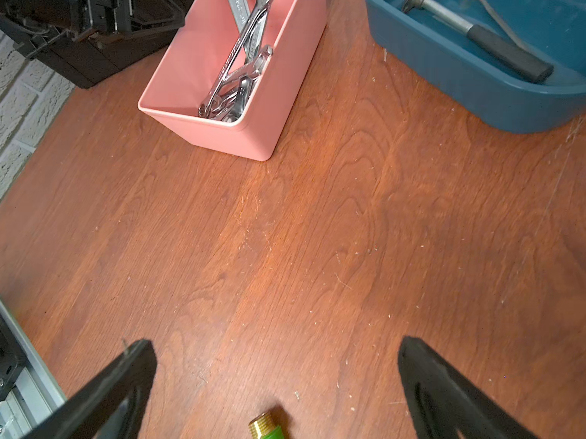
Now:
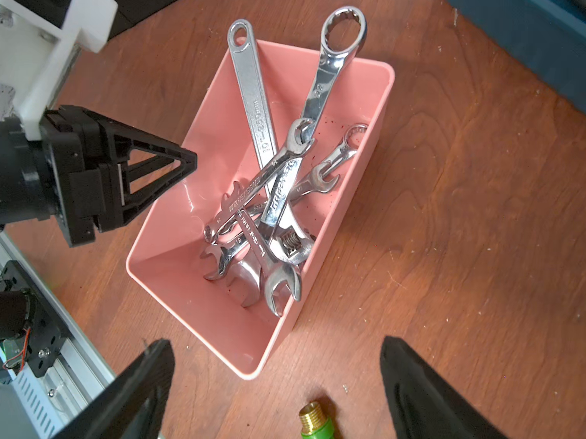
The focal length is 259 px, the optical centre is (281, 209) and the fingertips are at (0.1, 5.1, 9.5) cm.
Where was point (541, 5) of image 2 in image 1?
[440, 42]
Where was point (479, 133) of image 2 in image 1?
[408, 146]
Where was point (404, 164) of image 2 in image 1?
[347, 176]
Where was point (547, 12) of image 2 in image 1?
[444, 47]
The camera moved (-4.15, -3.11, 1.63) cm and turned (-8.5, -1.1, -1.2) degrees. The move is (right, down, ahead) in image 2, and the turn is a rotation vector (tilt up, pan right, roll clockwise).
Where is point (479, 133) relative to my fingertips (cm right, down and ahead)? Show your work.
In image 1: (408, 146)
Lens distortion: small
With the camera's turn undone = (408, 146) rotated by (8.5, 1.1, 1.2) degrees = (422, 106)
Parallax in x = 422 - 479 = -57 px
Pixels from centre = 422 - 281 = 141 px
Depth = (focal length * move right - pixels from centre * move ahead) / parallax = (259 * (-4.15) - 141 * 1.63) / (-57) = (-1074.85 - 229.83) / (-57) = -1304.68 / (-57) = 22.9 cm
Right of the camera ≈ 17.6 cm
Down from the camera ≈ -6.2 cm
Offset = (right, down, depth) - fingertips = (17.6, -6.2, 22.9) - (0.1, 5.1, 9.5) = (17.5, -11.3, 13.4) cm
Would the fingertips close on that exact spot? no
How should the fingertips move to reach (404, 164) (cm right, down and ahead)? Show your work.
In image 1: (347, 176)
Lens distortion: small
With the camera's turn undone = (347, 176) rotated by (8.5, 1.1, 1.2) degrees = (356, 137)
Parallax in x = 356 - 404 = -48 px
Pixels from centre = 356 - 281 = 75 px
Depth = (focal length * move right - pixels from centre * move ahead) / parallax = (259 * (-4.15) - 75 * 1.63) / (-48) = (-1074.85 - 122.25) / (-48) = -1197.1 / (-48) = 24.9 cm
Right of the camera ≈ 11.8 cm
Down from the camera ≈ -4.0 cm
Offset = (right, down, depth) - fingertips = (11.8, -4.0, 24.9) - (0.1, 5.1, 9.5) = (11.7, -9.1, 15.4) cm
Would the fingertips close on that exact spot? no
